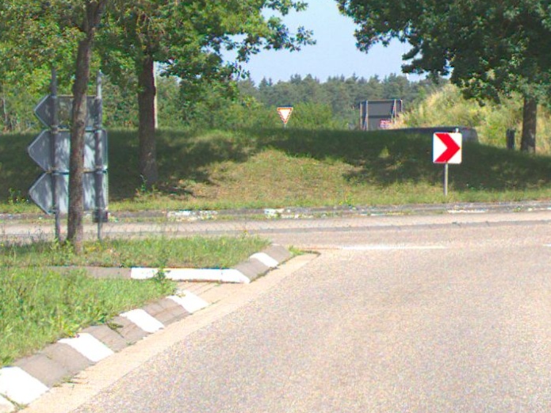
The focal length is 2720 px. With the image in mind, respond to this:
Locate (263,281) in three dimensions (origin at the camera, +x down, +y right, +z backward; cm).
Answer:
(80, -13, -2960)

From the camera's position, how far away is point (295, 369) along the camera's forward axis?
1811 centimetres

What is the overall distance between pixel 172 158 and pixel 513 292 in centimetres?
1936

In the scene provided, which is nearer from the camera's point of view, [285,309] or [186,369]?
[186,369]

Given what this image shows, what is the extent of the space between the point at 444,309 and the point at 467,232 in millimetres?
15072

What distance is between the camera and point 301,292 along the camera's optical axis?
90.6ft

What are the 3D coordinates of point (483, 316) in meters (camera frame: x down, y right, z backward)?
(0.98, 1.86, -24.21)

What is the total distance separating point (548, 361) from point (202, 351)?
252 centimetres

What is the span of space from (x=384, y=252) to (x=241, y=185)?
38.0 ft

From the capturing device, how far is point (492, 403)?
15822 mm

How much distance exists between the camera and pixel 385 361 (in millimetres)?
18773

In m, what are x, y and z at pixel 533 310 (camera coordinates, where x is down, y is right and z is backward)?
(0.95, 2.37, -24.97)

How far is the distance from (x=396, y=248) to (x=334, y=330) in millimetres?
14084

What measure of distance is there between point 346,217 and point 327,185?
15.7ft

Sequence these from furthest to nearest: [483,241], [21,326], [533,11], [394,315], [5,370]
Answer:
1. [533,11]
2. [483,241]
3. [394,315]
4. [21,326]
5. [5,370]

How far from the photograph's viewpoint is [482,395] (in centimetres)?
1630

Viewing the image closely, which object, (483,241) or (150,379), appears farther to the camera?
(483,241)

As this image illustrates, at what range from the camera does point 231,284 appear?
28.8m

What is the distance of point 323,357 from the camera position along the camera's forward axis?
759 inches

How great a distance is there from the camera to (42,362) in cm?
1677

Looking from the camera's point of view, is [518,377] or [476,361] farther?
[476,361]

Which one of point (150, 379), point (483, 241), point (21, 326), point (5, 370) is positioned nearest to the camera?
point (5, 370)

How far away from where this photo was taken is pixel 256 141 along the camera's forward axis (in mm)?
49660
